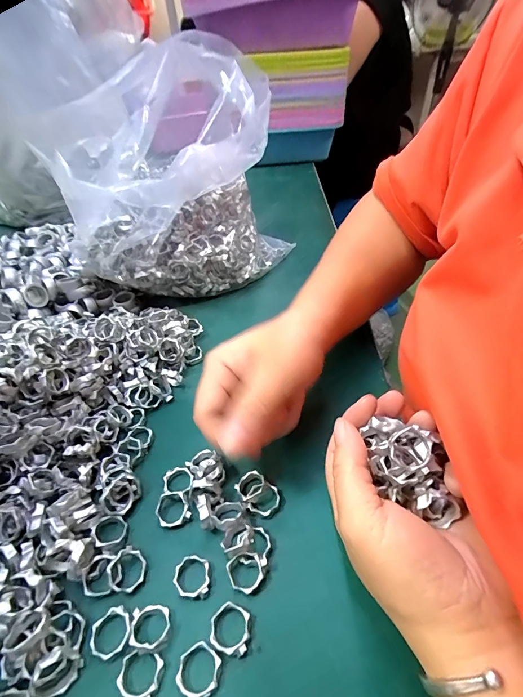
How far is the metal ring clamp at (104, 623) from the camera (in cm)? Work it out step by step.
Edges: (110, 608), (110, 659)
Physical span ≈ 2.7 cm
Span in pixels = 659 - 608 = 51 px
Focal length ≈ 350 px
Distance from the camera = focal length · physical span / span in pixels = 350 · 2.7 / 51 = 18.5 cm
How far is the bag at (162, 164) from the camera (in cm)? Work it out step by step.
Edges: (181, 32), (181, 297)
Physical span ≈ 27.3 cm
Span in pixels = 297 - 32 = 265 px
Distance from the camera = focal length · physical span / span in pixels = 350 · 27.3 / 265 = 36.1 cm
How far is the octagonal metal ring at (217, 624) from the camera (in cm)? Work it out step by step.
Edges: (230, 601), (230, 656)
Physical span ≈ 2.9 cm
Span in pixels = 656 - 601 = 55 px
Distance from the camera = focal length · physical span / span in pixels = 350 · 2.9 / 55 = 18.5 cm
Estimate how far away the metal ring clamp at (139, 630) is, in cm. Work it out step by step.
Edges: (149, 605), (149, 650)
Physical span ≈ 2.4 cm
Span in pixels = 650 - 605 = 45 px
Distance from the camera = focal length · physical span / span in pixels = 350 · 2.4 / 45 = 18.7 cm
